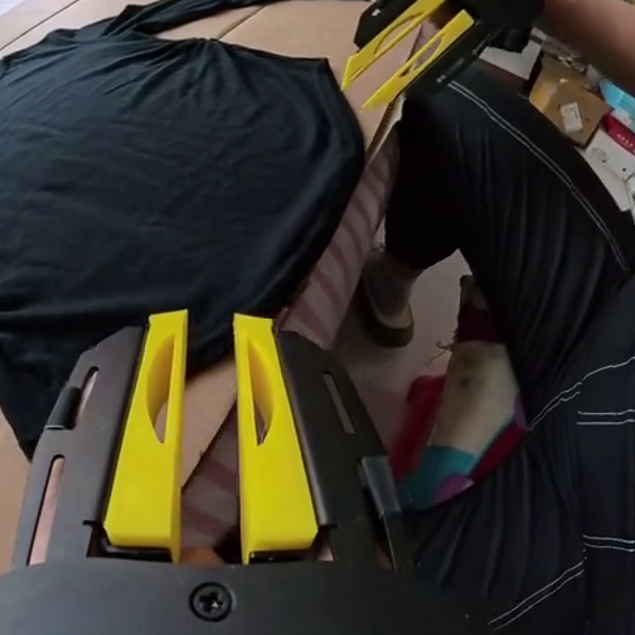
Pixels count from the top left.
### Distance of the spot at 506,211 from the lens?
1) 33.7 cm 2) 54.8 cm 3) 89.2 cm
2

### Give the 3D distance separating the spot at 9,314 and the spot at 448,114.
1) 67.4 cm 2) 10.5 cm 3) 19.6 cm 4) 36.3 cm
1

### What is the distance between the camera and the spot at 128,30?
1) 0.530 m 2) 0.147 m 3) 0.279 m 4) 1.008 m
1

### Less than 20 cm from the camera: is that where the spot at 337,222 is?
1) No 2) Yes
1

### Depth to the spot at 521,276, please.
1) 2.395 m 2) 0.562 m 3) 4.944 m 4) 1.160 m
2

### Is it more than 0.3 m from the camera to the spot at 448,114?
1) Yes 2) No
1

